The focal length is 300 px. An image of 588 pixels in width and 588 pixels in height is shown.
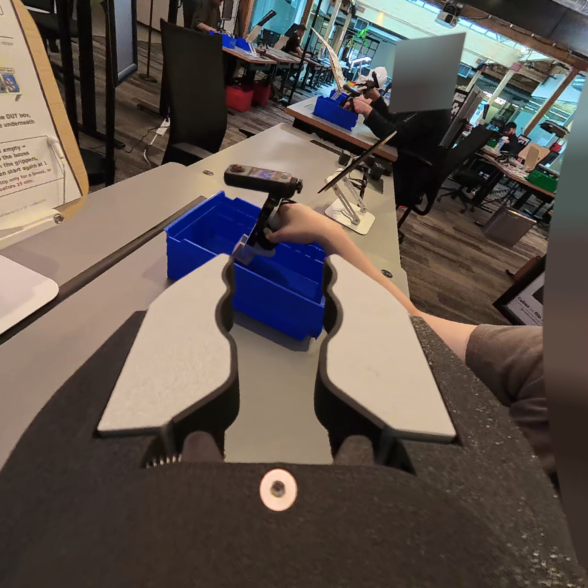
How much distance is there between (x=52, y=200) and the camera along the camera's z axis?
33.9 cm

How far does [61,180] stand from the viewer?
34.6cm

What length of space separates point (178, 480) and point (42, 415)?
36mm

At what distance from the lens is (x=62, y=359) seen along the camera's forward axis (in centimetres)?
36.6

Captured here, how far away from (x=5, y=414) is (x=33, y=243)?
11.53 inches

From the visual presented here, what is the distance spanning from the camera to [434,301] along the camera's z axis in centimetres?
232.6

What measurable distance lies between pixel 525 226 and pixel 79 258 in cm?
477.5

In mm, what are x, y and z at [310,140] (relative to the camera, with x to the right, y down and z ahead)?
(94, -927, 1757)

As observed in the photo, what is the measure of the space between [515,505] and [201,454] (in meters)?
0.055

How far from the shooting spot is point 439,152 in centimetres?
196.1

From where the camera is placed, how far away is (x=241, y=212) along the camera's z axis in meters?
0.633

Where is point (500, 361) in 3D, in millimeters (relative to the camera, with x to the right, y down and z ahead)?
(293, 92, 456)

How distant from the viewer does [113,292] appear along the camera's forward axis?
462 millimetres

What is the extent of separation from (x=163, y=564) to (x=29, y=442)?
0.038 metres

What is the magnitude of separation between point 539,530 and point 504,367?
1.563 ft

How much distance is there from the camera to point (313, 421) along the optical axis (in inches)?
17.34

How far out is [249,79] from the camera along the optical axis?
4.318 meters

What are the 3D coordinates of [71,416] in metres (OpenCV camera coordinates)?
(-0.047, 0.025, 0.063)
